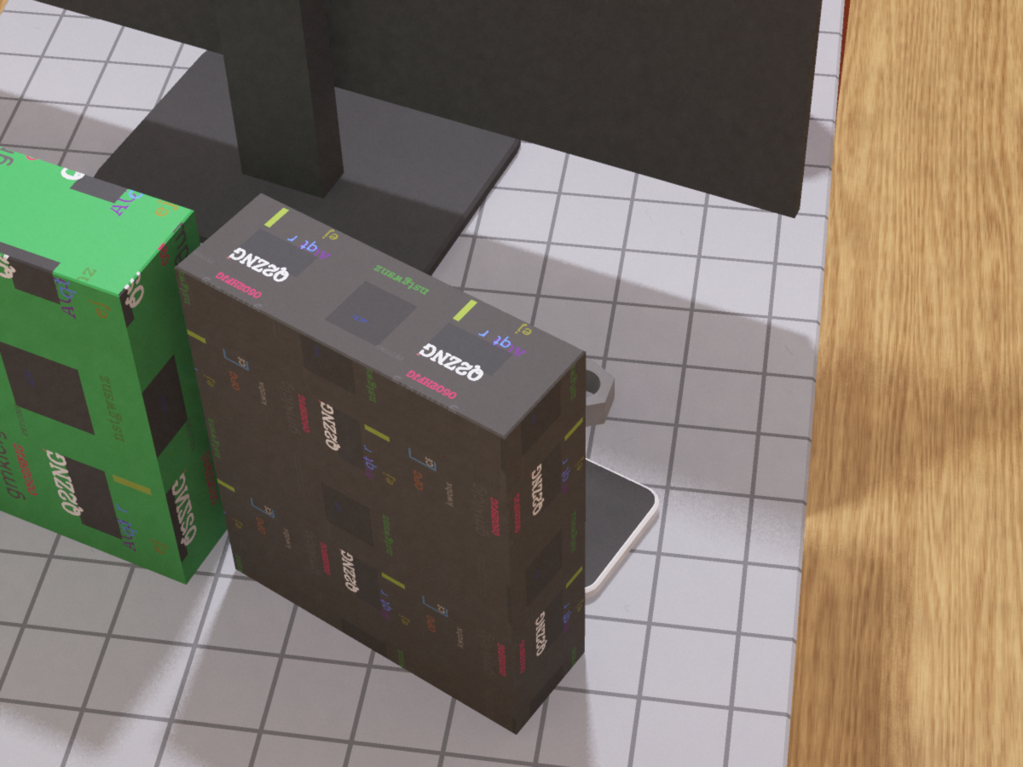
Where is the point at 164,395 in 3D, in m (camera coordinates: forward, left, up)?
(0.929, 0.158, -0.005)

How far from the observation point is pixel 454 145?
1220mm

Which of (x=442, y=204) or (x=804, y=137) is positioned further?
(x=442, y=204)

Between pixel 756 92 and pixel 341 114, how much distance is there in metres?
0.31

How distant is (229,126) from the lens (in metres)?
1.24

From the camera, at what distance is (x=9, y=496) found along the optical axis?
1.03 meters

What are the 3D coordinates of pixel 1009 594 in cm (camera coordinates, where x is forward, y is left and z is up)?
(200.1, -48.9, -20.7)

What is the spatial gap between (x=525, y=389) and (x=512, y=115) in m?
0.34

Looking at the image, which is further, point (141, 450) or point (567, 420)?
point (141, 450)

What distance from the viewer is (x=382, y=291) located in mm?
851

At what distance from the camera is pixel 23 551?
1030 mm

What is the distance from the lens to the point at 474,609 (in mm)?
896

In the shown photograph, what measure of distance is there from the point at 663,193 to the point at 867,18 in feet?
4.98

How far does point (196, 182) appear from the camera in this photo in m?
1.20

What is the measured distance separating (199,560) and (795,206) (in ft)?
1.18

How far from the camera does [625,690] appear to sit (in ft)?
3.16

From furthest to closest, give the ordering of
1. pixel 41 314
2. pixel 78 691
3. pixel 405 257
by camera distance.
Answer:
pixel 405 257 → pixel 78 691 → pixel 41 314
